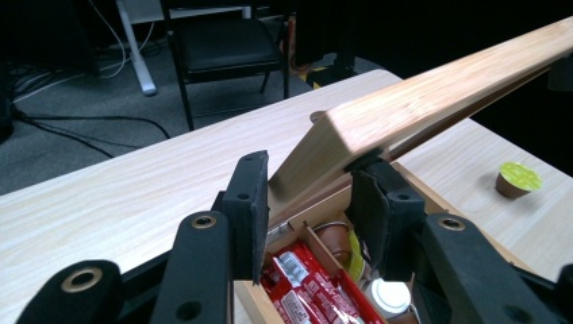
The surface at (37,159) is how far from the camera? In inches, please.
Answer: 48.4 inches.
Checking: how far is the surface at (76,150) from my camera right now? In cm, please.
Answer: 128.2 centimetres.
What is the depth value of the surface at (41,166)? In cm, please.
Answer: 120.6 centimetres.
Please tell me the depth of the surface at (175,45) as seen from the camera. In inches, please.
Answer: 40.9 inches.
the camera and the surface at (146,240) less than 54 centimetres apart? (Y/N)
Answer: Y.
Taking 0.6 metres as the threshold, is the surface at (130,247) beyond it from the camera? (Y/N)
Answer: N.
